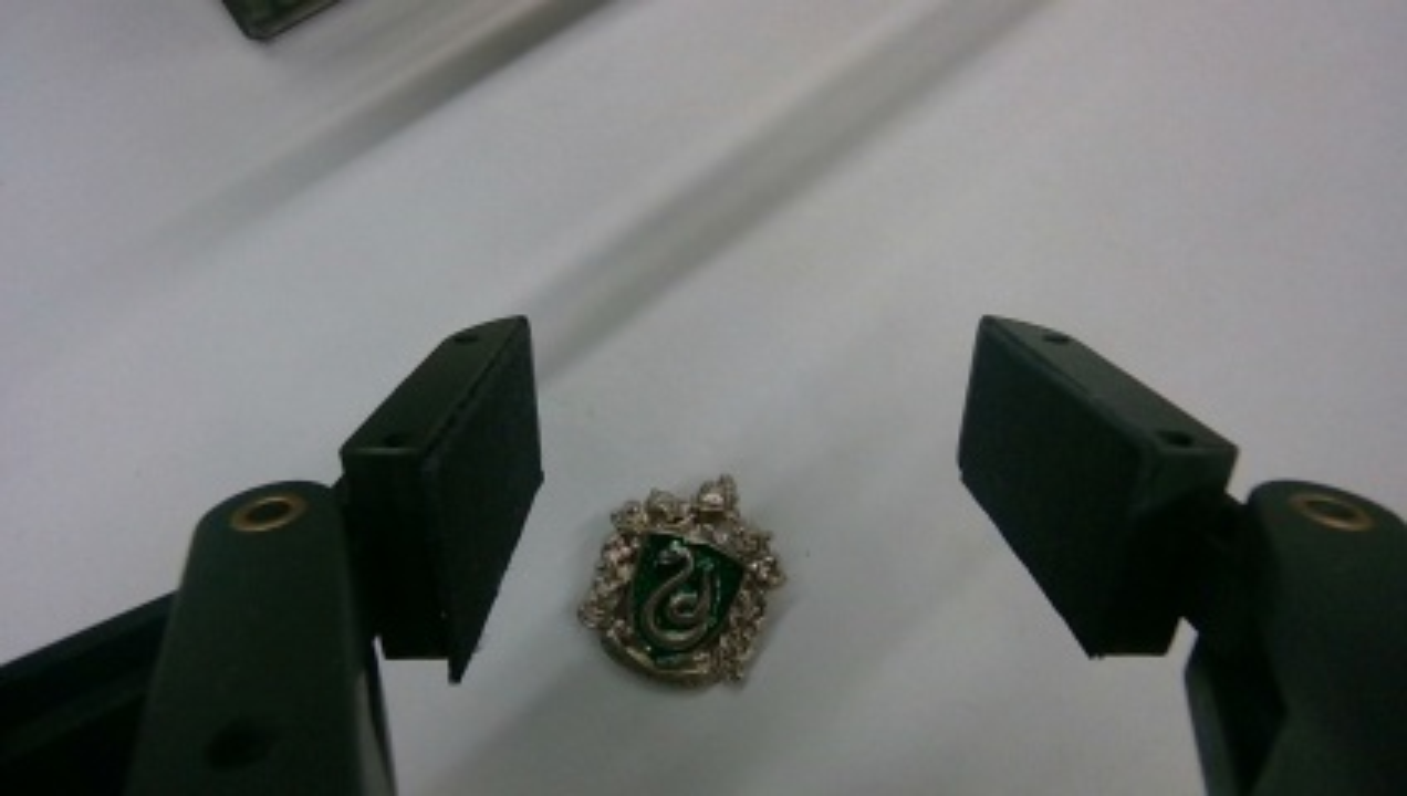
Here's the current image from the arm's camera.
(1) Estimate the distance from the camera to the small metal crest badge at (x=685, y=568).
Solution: 13.1 centimetres
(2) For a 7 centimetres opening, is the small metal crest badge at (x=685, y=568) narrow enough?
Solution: Yes
